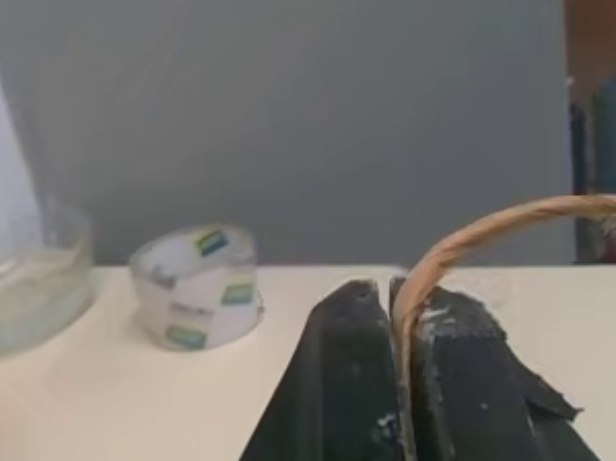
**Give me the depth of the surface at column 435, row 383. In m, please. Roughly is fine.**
About 0.07 metres.

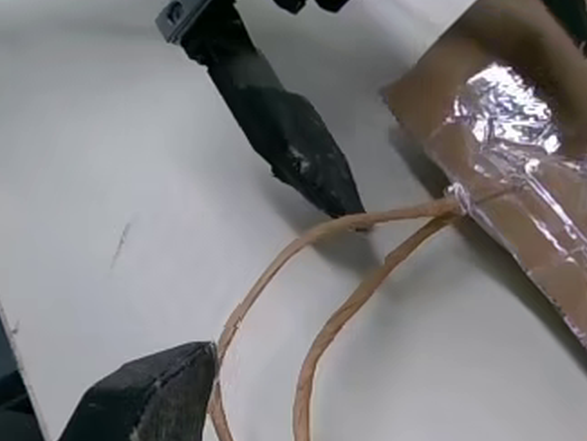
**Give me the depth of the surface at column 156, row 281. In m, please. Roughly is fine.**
About 0.22 metres.

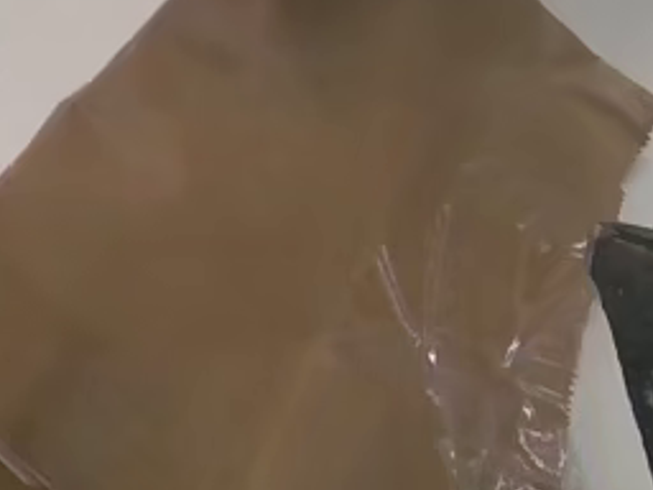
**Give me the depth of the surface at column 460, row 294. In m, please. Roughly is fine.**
About 0.22 metres.

